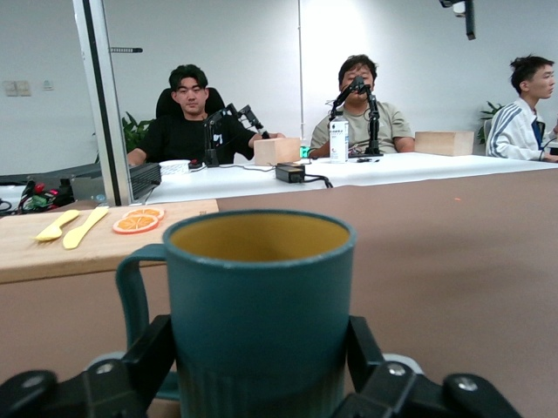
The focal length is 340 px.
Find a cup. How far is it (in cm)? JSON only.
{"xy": [260, 278], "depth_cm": 10.7}
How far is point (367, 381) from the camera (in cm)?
10.5
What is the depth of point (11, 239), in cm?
41.1
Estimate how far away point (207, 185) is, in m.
0.867
